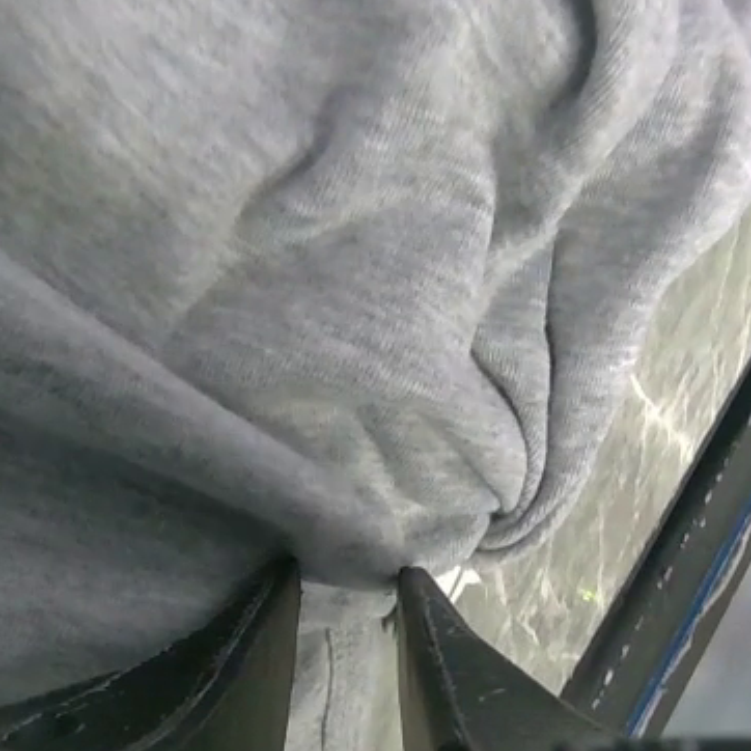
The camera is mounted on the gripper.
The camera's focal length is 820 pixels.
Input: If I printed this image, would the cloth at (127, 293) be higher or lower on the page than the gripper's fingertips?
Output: The cloth at (127, 293) is higher in the image.
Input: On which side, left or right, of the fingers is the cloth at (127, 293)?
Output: My answer: left.
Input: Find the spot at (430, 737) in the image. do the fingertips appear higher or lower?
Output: In the image, the fingertips appear higher than the spot at (430, 737).
